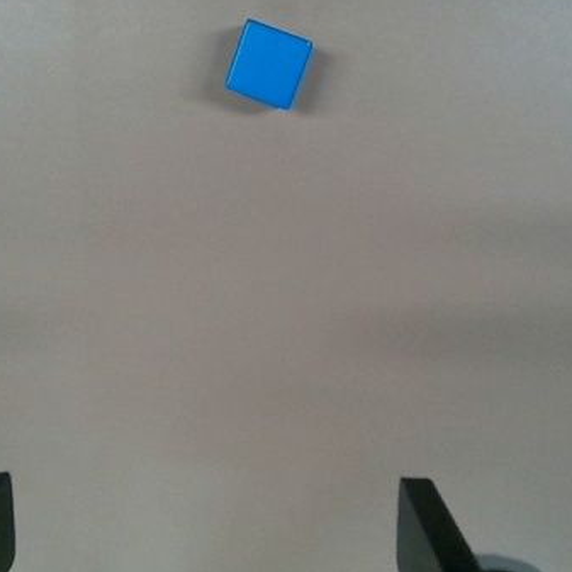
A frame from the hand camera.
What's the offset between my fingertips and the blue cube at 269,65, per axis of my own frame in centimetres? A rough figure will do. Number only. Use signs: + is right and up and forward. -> [2, 16, 32]
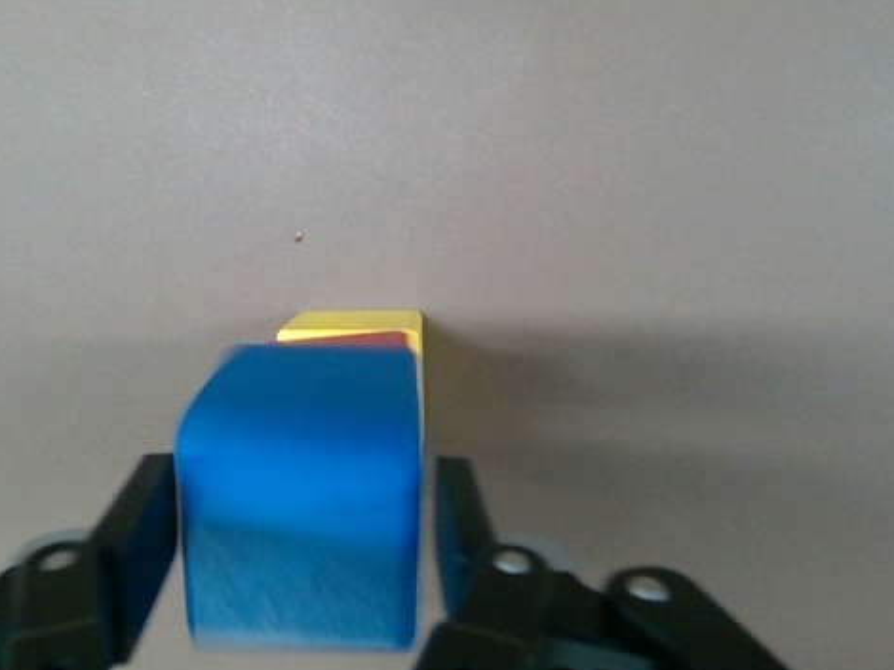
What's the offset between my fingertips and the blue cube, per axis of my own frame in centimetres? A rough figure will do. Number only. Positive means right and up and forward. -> [0, 1, -2]
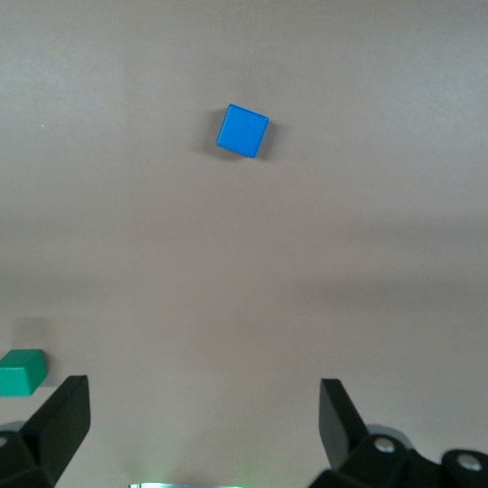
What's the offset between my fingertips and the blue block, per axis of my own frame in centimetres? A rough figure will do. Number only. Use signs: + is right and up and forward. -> [2, 16, 32]
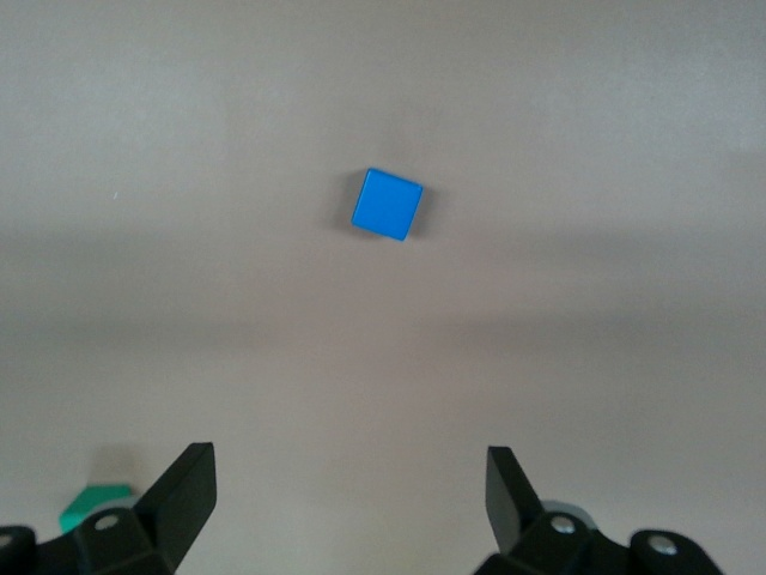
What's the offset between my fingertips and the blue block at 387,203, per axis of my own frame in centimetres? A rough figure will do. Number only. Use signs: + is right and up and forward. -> [1, 11, 24]
